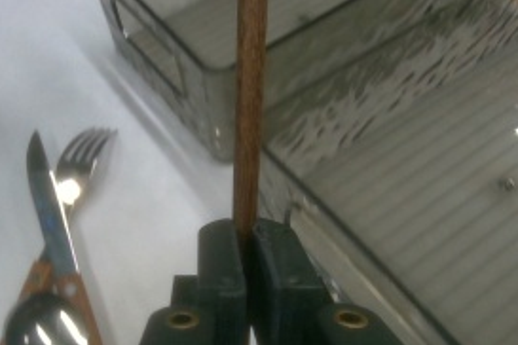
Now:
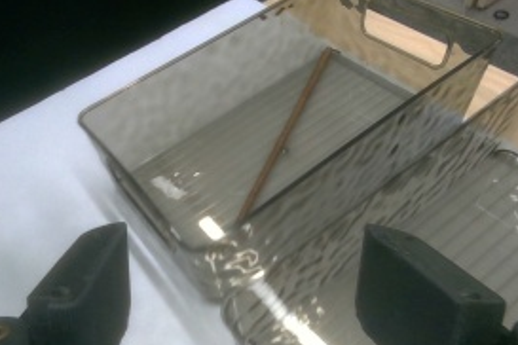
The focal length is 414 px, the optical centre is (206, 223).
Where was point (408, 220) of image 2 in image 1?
[435, 90]
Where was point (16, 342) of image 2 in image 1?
on the gripper
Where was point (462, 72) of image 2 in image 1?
out of view
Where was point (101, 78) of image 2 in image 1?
out of view
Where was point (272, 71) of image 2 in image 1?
out of view
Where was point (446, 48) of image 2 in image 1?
out of view
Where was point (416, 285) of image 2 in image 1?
on the gripper
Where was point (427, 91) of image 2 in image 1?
out of view
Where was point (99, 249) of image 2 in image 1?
on the gripper
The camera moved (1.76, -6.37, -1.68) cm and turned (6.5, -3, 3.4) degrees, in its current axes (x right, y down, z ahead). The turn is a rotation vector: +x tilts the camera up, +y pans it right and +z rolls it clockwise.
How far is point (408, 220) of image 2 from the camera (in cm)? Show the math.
In image 1: (435, 90)
Lens distortion: small
Without the rotation = (435, 90) rotated by (-6.5, 3, -3.4) degrees = (449, 123)
Parallax in y = 123 - 220 = -97 px
Pixels from centre = 123 - 223 = -100 px
Depth = (focal length · move down - pixels from centre · move ahead) / parallax = (414 · (-6.37) - (-100) · (-1.68)) / (-97) = (-2637.18 - 168) / (-97) = -2805.18 / (-97) = 28.9 cm
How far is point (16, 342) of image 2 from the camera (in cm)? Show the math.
In image 1: it moves with the camera, so can't triangulate
Estimated depth ≈ 6.2 cm
